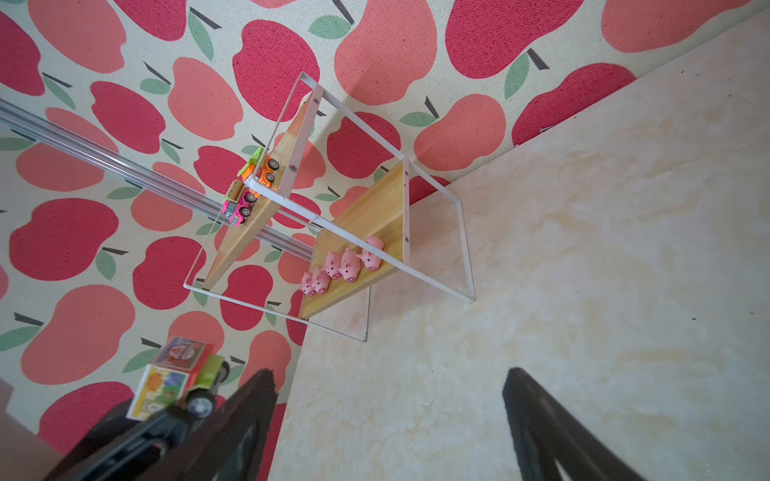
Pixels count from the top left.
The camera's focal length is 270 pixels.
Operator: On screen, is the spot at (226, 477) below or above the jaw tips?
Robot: The spot at (226, 477) appears below the jaw tips in the picture.
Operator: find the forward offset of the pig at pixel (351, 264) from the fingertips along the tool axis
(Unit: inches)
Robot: Estimated 11.2 inches.
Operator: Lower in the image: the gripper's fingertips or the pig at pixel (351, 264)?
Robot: The gripper's fingertips are lower in the image.
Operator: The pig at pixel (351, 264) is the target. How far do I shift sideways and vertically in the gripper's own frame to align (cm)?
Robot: Move the gripper 5.3 centimetres left and 14.3 centimetres down.
